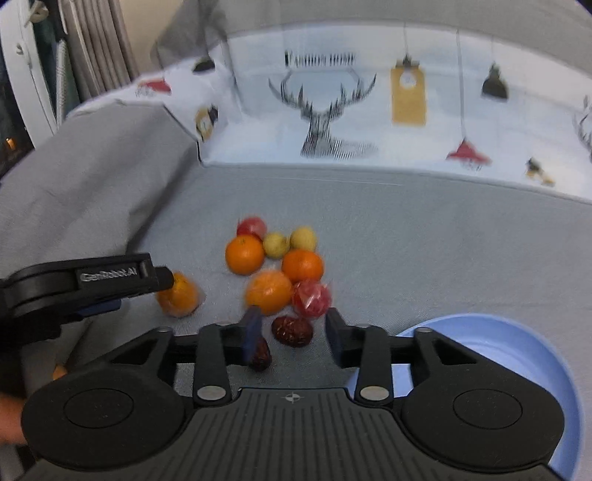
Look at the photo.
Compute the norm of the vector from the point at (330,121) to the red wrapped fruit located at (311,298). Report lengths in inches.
13.7 in
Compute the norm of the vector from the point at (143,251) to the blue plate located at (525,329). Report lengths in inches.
15.8 in
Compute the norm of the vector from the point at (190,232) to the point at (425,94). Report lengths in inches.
17.0 in
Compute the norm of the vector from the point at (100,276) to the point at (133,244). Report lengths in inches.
8.7 in
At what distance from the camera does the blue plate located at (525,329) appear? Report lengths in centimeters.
15.0 cm
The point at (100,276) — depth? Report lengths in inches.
5.0 in
